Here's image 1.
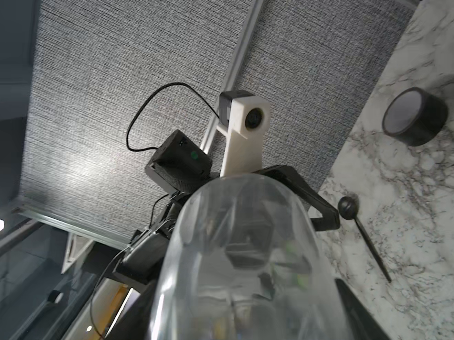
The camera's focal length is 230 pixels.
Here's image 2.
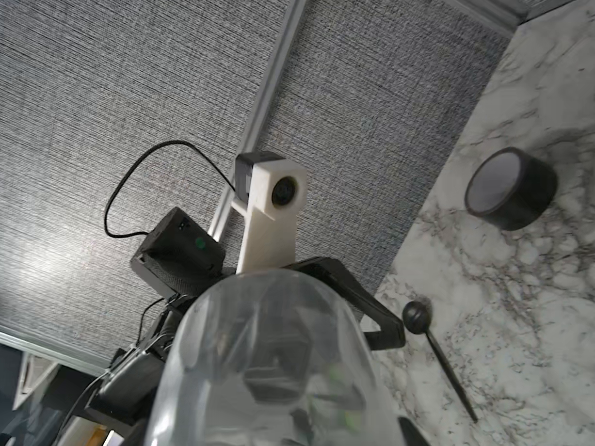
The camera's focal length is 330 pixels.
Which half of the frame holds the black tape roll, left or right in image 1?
Right.

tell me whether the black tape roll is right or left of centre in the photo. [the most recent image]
Right.

